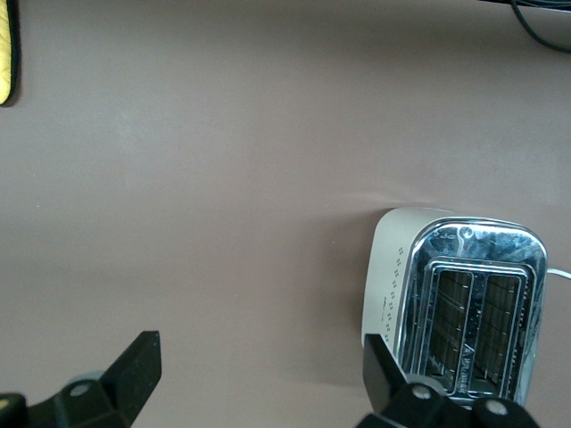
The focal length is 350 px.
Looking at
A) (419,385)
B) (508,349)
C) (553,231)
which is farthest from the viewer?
(553,231)

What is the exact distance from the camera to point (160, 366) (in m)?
0.150

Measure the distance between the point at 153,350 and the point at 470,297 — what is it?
1.144 feet

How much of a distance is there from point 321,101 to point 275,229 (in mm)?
208

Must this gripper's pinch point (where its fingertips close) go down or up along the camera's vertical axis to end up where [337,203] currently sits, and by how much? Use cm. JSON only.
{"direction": "up", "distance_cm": 7.8}

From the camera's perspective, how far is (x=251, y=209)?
536 mm

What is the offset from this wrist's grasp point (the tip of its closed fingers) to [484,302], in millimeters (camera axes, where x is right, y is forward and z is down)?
(252, 256, 47)

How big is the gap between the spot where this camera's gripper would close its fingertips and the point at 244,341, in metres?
0.423

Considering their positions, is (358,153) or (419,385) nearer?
(419,385)

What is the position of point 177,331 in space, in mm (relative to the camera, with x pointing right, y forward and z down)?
(-179, 554, 187)

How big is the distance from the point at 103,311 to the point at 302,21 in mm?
546

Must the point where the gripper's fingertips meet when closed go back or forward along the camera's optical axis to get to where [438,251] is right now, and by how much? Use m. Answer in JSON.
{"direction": "forward", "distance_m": 0.196}

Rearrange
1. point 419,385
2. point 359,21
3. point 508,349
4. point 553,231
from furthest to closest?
point 553,231, point 359,21, point 508,349, point 419,385

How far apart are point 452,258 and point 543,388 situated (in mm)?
409

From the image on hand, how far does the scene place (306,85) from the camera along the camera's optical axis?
1.704 feet

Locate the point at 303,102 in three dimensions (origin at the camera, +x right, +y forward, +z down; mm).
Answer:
(24, 522, -170)

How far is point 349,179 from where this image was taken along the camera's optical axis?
534 mm

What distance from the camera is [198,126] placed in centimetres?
52.4

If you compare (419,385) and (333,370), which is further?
(333,370)

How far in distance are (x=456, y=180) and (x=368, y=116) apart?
0.171 m

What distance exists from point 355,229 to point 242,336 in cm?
25.0

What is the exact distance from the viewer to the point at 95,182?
1.739ft

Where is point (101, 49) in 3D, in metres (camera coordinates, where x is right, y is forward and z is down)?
(-0.279, 0.511, -0.249)

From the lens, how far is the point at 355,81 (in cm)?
52.0

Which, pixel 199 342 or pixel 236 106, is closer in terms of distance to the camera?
pixel 236 106

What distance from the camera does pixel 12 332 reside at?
0.551m

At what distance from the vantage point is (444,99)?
0.524m
